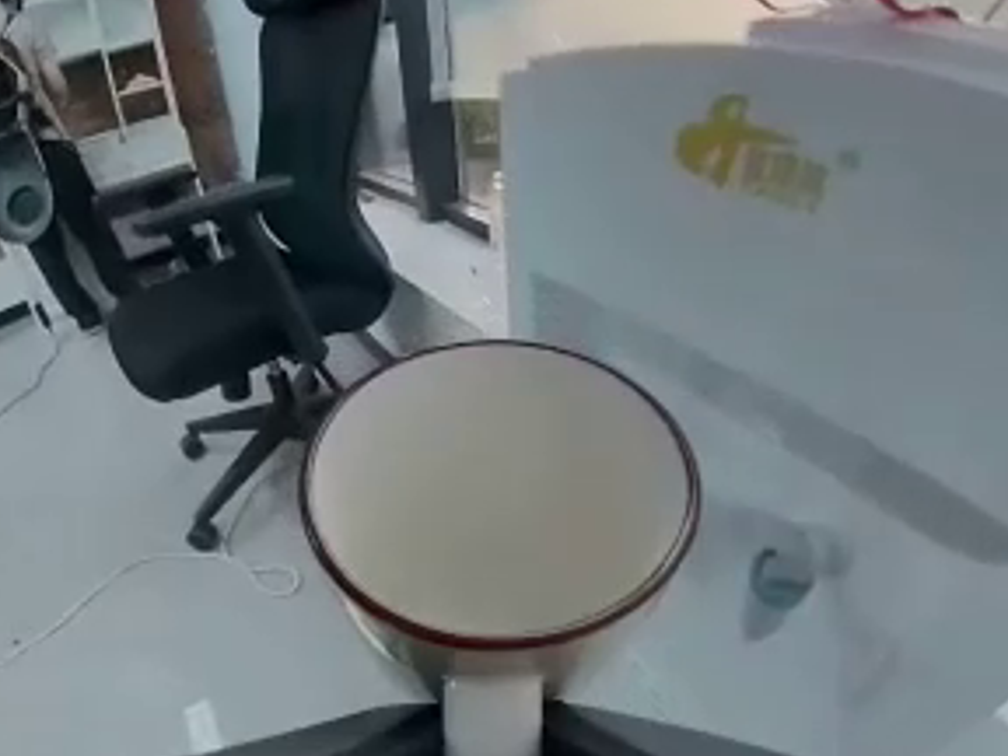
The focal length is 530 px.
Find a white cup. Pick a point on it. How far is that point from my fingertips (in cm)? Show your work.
Where the fingertips would meet: at (475, 691), depth ≈ 10.7 cm
White cup: at (498, 505), depth ≈ 10.6 cm
Forward = object depth - fingertip depth = 10.6 - 10.7 = -0.1 cm
Right of the fingertips ≈ 0.5 cm
Down from the fingertips ≈ -4.0 cm
Total distance = √(forward² + right² + down²) = √((-0.1)² + 0.5² + (-4.0)²) = 4.0 cm
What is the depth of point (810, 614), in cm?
20.9
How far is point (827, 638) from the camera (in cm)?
20.5
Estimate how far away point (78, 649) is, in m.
0.877
